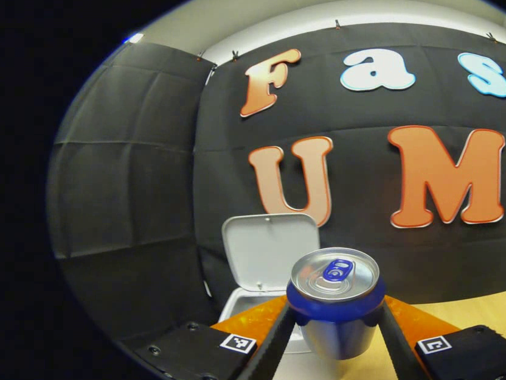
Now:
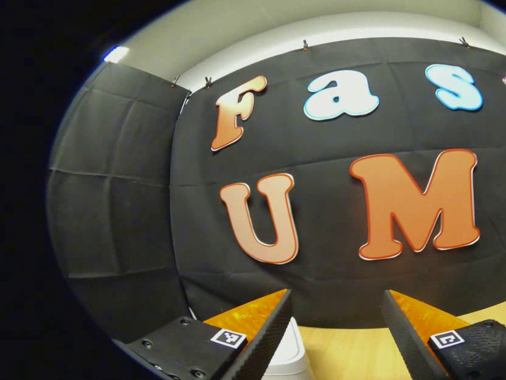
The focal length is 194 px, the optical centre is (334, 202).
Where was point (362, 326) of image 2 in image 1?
hidden
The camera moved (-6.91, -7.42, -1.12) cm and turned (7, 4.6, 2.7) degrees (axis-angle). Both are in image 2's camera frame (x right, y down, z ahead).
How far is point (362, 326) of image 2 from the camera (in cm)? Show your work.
Match in image 1: hidden, so can't triangulate
Estimated depth ≈ 63.9 cm
